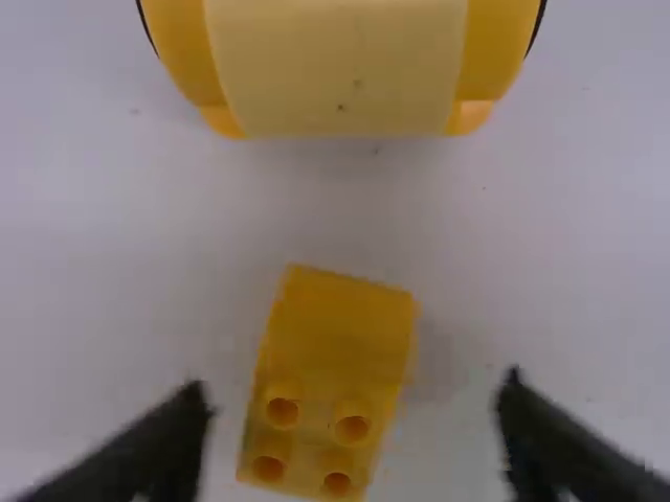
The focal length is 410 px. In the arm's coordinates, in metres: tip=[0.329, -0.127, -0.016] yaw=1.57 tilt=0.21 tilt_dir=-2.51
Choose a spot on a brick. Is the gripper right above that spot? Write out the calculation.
Brick: pixel (335, 356)
Where the gripper would land: (346, 403)
Offset right in the picture ~ -0.002 m
Offset up in the picture ~ 0.015 m
Picture right, in the arm's axes = (cos(yaw), sin(yaw)) = (cos(1.57), sin(1.57)) = (0.001, 1.000)
Picture up, in the arm's axes = (-sin(yaw), cos(yaw)) = (-1.000, 0.001)
Move = offset right * picture right + offset up * picture up = -0.002 * (0.001, 1.000) + 0.015 * (-1.000, 0.001) = (-0.015, -0.002) m
New position = tip + move = (0.329, -0.127) + (-0.015, -0.002) = (0.314, -0.129) m
Distance to move = sqrt((-0.015)**2 + (-0.002)**2) = 0.015 m
Lined up (within 0.02 m)? 0.015 < 0.02, so yes
